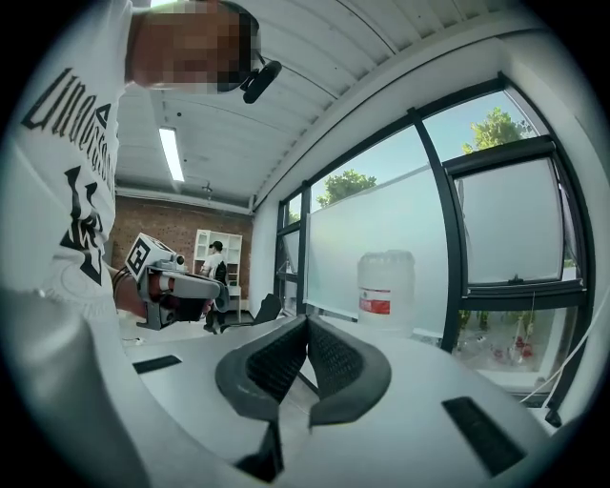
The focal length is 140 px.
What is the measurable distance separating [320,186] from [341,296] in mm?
1508

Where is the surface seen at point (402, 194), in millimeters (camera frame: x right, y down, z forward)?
(766, -409, 1003)

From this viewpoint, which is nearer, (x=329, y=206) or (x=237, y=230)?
(x=329, y=206)

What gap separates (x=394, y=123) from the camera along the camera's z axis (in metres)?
0.999

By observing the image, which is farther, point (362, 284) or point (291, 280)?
point (291, 280)

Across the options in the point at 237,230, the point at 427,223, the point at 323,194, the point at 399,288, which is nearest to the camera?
the point at 399,288

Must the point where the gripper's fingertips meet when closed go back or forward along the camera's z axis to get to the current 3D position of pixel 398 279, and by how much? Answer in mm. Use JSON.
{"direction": "forward", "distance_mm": 400}

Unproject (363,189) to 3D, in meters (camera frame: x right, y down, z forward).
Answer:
(0.566, -0.571, 1.349)

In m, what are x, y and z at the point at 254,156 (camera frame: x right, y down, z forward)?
(-0.841, -1.388, 1.961)

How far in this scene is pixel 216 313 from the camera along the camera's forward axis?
230.2 centimetres

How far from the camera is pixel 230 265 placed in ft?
9.941

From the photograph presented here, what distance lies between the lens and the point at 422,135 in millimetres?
759

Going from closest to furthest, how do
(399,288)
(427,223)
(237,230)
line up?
(399,288), (427,223), (237,230)

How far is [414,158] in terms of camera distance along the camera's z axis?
0.907 meters

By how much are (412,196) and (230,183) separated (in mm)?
3108

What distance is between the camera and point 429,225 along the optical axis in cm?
82.2

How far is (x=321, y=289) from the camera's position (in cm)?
173.8

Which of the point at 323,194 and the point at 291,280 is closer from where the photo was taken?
the point at 323,194

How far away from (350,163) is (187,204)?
3.527 metres

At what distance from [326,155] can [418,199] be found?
1237 mm

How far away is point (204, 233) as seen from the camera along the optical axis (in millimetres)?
2765

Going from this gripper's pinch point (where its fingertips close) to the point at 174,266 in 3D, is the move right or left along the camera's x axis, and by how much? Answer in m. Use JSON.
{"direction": "left", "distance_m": 0.251}

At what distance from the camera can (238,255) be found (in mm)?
3165

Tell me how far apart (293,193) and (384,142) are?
5.829 ft

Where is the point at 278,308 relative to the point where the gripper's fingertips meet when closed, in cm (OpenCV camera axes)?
(-22.3, 44.7, 96.7)

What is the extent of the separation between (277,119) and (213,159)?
4.337ft

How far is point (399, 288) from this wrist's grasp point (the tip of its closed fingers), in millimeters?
552
